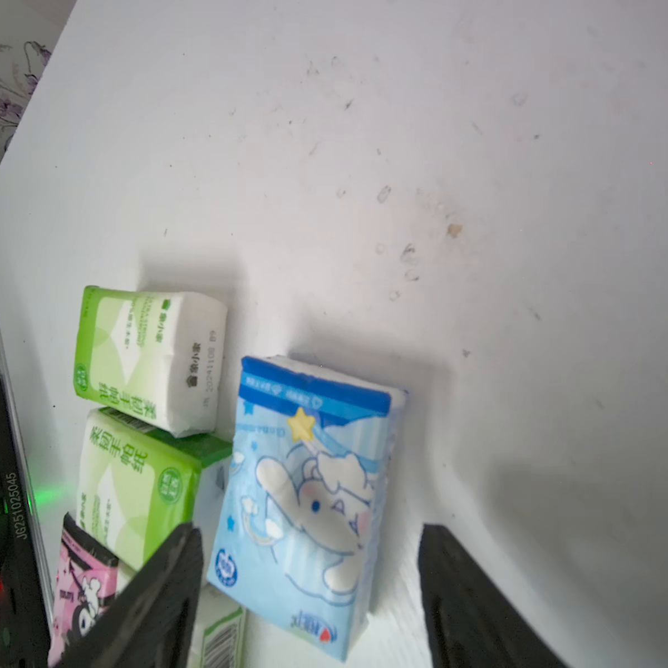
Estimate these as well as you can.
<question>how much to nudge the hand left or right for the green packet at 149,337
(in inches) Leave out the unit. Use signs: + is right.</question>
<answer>-2.4</answer>
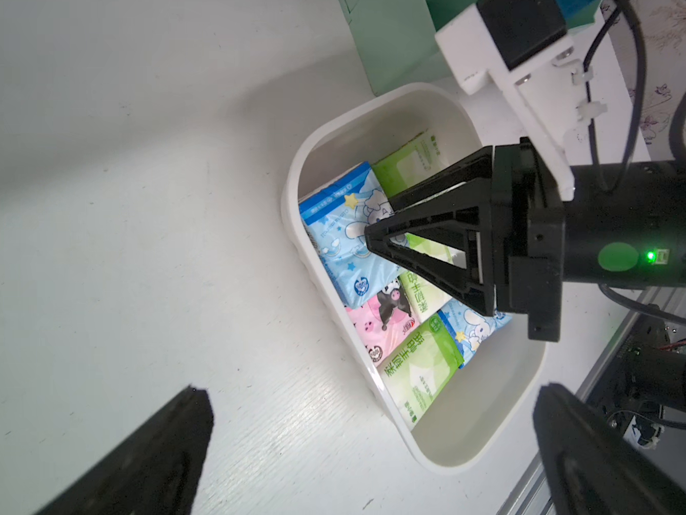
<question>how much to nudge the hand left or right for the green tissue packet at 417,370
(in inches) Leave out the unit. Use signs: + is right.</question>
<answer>+1.3</answer>
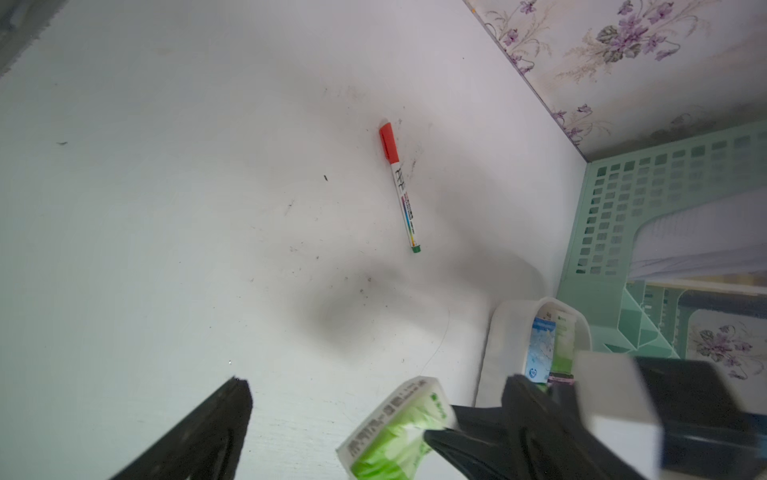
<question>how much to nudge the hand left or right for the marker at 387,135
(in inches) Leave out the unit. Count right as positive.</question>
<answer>+0.4</answer>
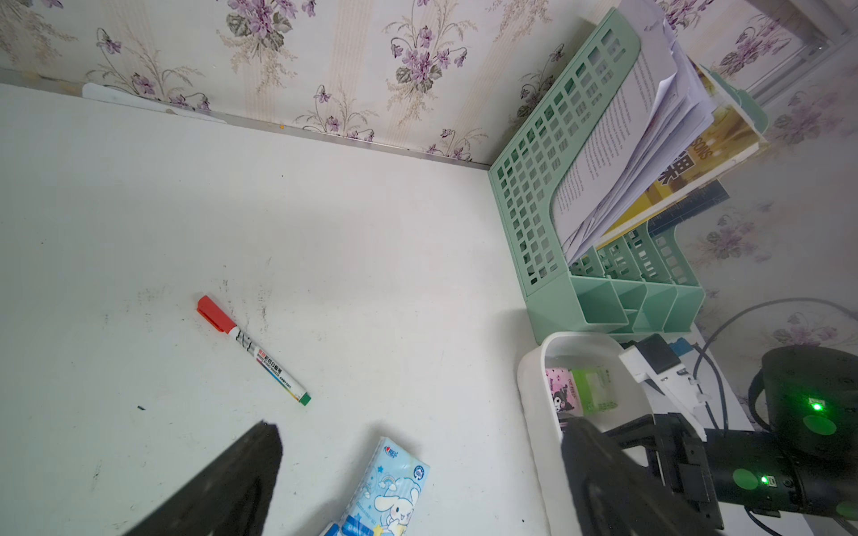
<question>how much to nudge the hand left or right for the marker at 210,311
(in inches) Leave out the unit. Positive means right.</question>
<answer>-8.2</answer>
